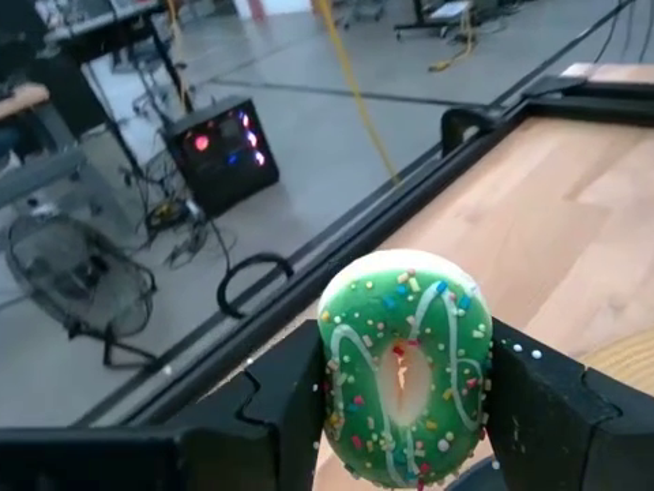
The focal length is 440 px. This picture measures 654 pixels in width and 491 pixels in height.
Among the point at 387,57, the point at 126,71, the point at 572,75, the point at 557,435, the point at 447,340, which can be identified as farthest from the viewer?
the point at 387,57

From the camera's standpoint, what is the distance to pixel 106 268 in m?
1.99

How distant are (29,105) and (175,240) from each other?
3.835ft

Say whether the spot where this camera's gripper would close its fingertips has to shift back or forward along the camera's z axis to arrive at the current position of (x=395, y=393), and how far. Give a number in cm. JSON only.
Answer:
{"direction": "back", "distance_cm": 2.1}

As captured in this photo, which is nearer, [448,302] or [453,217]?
[448,302]

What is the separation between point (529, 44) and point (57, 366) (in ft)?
11.52

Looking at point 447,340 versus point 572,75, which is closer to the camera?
point 447,340

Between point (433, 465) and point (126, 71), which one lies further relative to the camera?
point (126, 71)

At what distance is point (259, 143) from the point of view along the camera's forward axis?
2516 millimetres

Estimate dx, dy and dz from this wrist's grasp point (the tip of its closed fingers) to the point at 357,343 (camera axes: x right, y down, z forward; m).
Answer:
(-0.011, -0.001, -0.022)

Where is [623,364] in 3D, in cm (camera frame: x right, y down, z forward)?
(18.1, 7.3, 25.6)

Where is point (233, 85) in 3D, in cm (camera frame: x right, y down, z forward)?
(-86.7, -149.8, 419.5)

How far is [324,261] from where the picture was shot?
0.41m

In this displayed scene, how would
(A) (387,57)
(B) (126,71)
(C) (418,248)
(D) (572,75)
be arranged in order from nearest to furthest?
(C) (418,248) → (D) (572,75) → (B) (126,71) → (A) (387,57)

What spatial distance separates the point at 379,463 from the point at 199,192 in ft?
8.15

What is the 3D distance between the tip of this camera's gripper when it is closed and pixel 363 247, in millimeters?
309

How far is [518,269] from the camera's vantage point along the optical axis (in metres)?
0.35

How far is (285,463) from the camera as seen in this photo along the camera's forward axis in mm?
66

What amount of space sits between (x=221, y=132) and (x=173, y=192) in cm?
52.1

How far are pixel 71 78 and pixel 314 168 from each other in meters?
1.26

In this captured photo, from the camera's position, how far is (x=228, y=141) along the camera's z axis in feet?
7.96

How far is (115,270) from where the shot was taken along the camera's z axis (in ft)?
6.62

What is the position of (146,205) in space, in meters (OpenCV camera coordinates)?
(-1.034, -0.230, 2.602)

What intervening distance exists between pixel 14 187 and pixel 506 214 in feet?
4.16

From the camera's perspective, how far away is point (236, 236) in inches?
87.13

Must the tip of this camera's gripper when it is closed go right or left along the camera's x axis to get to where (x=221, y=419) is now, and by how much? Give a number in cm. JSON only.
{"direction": "left", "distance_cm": 3.1}

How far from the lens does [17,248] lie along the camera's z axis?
1751 mm
